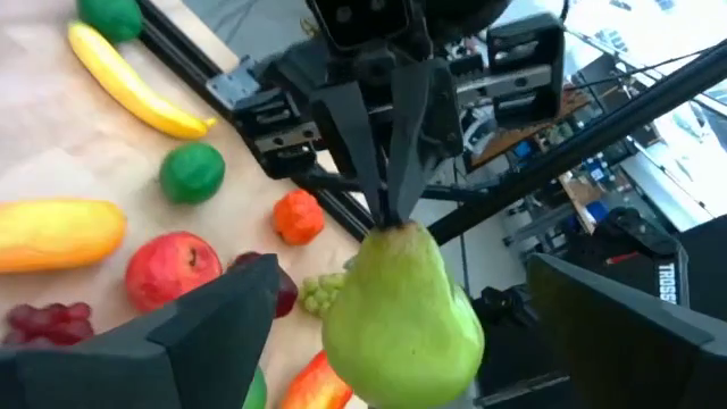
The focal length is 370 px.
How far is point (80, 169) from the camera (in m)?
0.367
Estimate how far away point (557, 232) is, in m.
4.457
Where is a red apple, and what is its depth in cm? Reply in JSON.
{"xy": [175, 265], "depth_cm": 31.6}
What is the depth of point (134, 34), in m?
0.476
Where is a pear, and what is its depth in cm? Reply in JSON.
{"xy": [402, 328], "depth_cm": 15.4}
